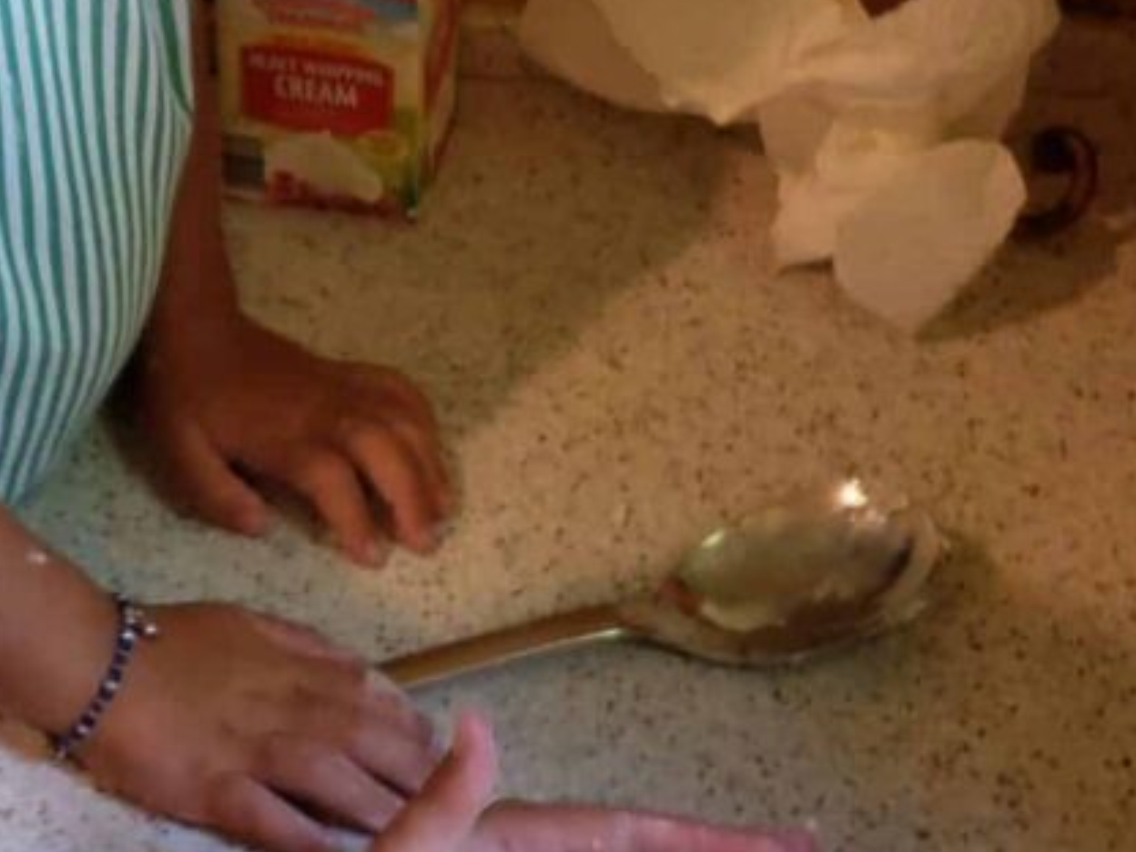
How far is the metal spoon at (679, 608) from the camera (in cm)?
101.1
